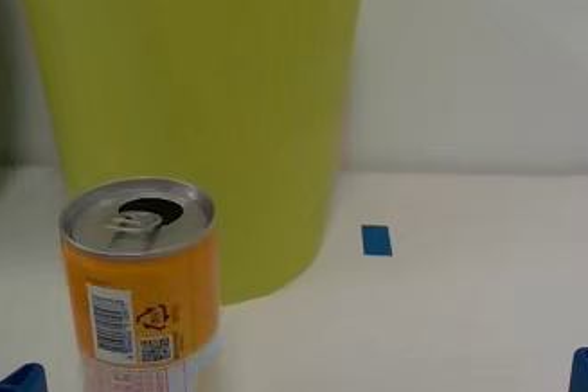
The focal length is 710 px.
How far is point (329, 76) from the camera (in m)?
0.383
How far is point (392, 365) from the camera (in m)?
0.371
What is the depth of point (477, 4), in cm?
50.6
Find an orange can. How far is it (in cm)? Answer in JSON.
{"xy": [141, 276], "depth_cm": 22.0}
